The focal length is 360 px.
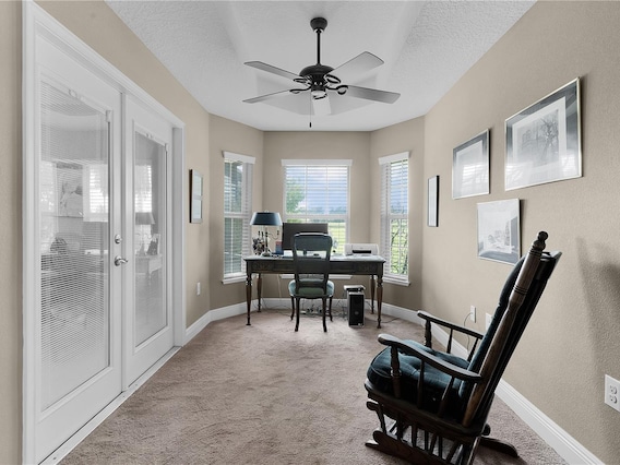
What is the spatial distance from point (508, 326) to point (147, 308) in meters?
2.59

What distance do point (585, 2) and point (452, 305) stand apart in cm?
247

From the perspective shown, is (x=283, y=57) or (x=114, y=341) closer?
(x=114, y=341)

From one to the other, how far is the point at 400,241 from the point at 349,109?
183 cm

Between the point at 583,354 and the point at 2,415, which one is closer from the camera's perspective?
the point at 2,415

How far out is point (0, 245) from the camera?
1.45 meters

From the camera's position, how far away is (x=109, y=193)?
7.53ft

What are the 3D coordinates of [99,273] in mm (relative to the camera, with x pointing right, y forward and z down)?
(-1297, 2229, 252)

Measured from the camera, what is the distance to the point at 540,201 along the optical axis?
209cm

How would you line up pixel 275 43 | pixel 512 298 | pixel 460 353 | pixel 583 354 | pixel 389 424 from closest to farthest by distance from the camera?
pixel 512 298 < pixel 583 354 < pixel 389 424 < pixel 275 43 < pixel 460 353

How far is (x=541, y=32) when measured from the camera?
2073 millimetres

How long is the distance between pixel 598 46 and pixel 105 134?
270cm

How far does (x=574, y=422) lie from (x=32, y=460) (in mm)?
2553

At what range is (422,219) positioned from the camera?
4378 mm

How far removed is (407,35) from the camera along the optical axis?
2532 mm

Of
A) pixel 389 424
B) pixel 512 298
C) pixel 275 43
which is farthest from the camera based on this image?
pixel 275 43

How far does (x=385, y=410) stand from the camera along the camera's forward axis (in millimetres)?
1842

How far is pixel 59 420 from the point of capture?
1.88 metres

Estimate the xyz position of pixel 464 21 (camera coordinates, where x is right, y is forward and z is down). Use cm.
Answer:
(101, 234, -138)

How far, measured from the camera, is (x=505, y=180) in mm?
2458

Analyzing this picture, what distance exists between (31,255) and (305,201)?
3815 millimetres

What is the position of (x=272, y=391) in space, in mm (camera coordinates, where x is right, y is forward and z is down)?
(-263, 2520, 1114)

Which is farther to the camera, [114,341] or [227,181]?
[227,181]
